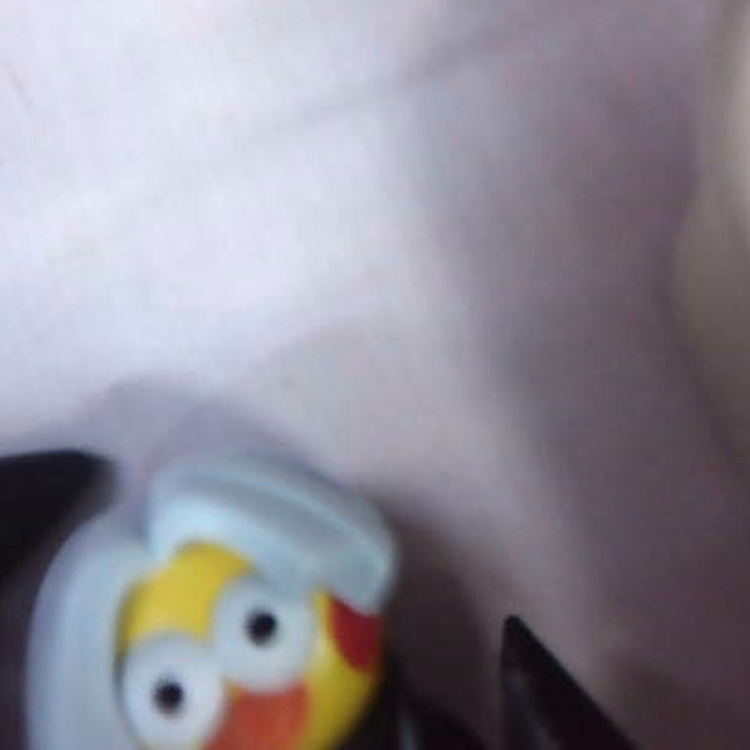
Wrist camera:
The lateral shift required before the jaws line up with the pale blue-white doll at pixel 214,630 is 0.3 cm to the left.
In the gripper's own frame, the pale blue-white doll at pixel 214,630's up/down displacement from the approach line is 0.4 cm up.
